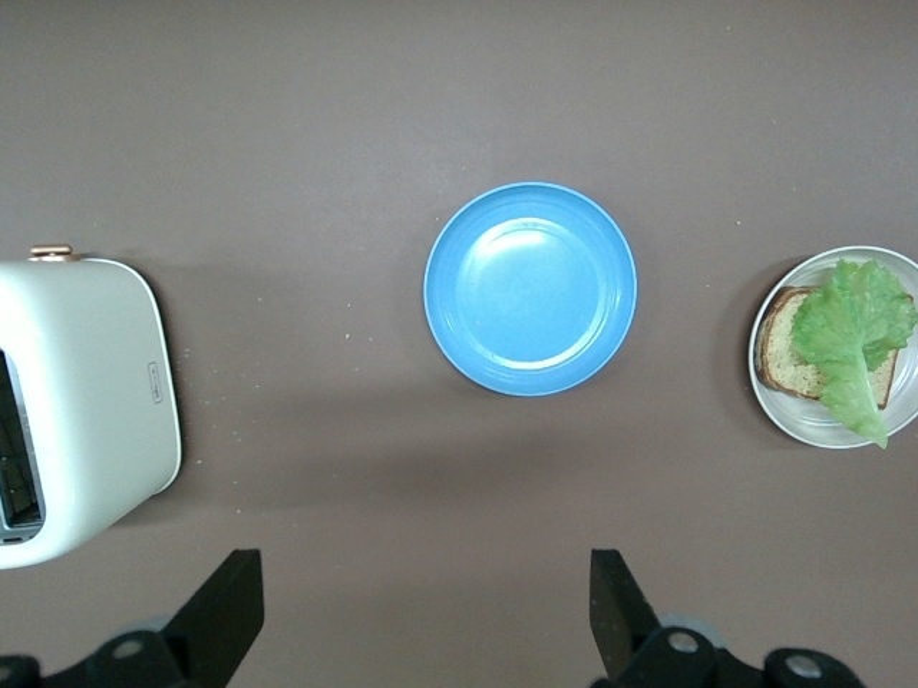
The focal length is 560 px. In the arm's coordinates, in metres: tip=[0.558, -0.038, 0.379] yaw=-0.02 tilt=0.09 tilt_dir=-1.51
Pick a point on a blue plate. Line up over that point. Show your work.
Blue plate: at (531, 280)
Where the gripper would land: (450, 348)
Gap right in the image ≈ 0.079 m
Gap up in the image ≈ 0.063 m
Image right, in the arm's axes = (cos(yaw), sin(yaw)) = (cos(-0.02), sin(-0.02)) = (1.000, -0.020)
Image up, in the arm's axes = (-sin(yaw), cos(yaw)) = (0.020, 1.000)
Move = gap right × image right + gap up × image up = 0.079 × (1.000, -0.020) + 0.063 × (0.020, 1.000) = (0.080, 0.061) m
Target = tip + move = (0.558, -0.038) + (0.080, 0.061) = (0.638, 0.023) m
Length of the move = √(0.080² + 0.061²) = 0.101 m
Lined up already (within 0.02 m)? 0.101 ≥ 0.02, so no
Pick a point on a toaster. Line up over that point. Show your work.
Toaster: at (91, 437)
Where the gripper would land: (450, 348)
Gap right in the image ≈ -0.267 m
Gap up in the image ≈ -0.041 m
Image right, in the arm's axes = (cos(yaw), sin(yaw)) = (cos(-0.02), sin(-0.02)) = (1.000, -0.020)
Image up, in the arm's axes = (-sin(yaw), cos(yaw)) = (0.020, 1.000)
Move = gap right × image right + gap up × image up = -0.267 × (1.000, -0.020) + (-0.041) × (0.020, 1.000) = (-0.268, -0.036) m
Target = tip + move = (0.558, -0.038) + (-0.268, -0.036) = (0.290, -0.074) m
Length of the move = √((-0.268)² + (-0.036)²) = 0.270 m
Lined up already (within 0.02 m)? 0.270 ≥ 0.02, so no
